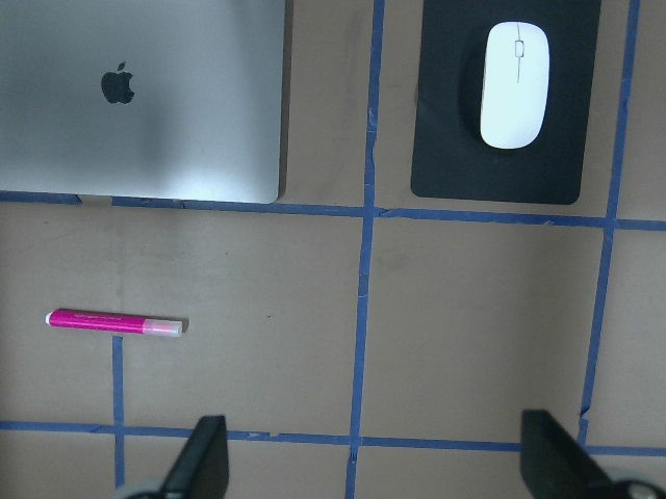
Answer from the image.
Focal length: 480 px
| the notebook seen at [157, 136] observed depth | 46 cm |
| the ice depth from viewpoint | no ice in view |
| the point at [136, 99] camera depth | 45 cm |
| pen in frame | yes |
| Distance (the mouse seen at [515, 84], the point at [121, 467]) | 55 cm |
| camera depth of the point at [501, 142] | 45 cm |
